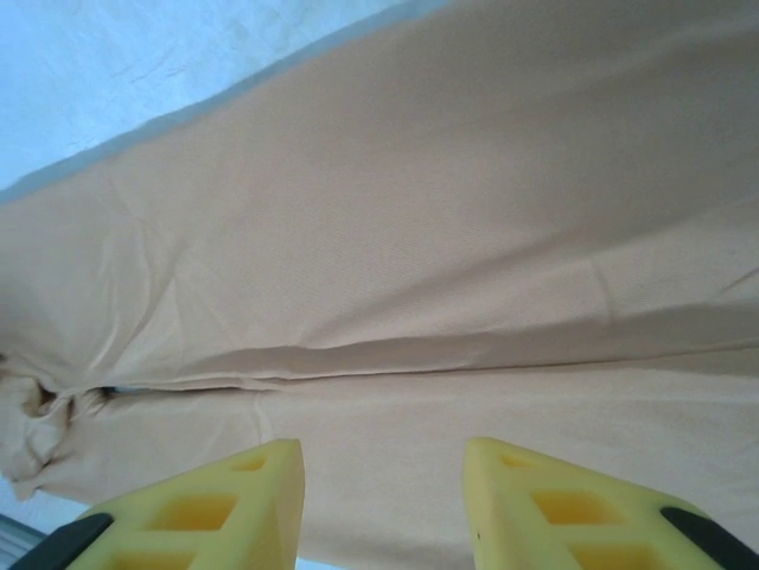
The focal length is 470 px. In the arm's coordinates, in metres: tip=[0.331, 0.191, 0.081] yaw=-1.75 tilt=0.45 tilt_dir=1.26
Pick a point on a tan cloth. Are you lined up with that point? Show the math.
Tan cloth: pixel (510, 189)
Where the gripper would land: (473, 318)
Offset right in the image ≈ 0.009 m
Offset up in the image ≈ 0.042 m
Image right, in the arm's axes = (cos(yaw), sin(yaw)) = (cos(-1.75), sin(-1.75)) = (-0.178, -0.984)
Image up, in the arm's axes = (-sin(yaw), cos(yaw)) = (0.984, -0.178)
Move = offset right * image right + offset up * image up = 0.009 * (-0.178, -0.984) + 0.042 * (0.984, -0.178) = (0.040, -0.016) m
Target = tip + move = (0.331, 0.191) + (0.040, -0.016) = (0.371, 0.175) m
Length of the move = sqrt(0.040^2 + (-0.016)^2) = 0.043 m
Lined up (within 0.02 m)? 0.043 >= 0.02, so no
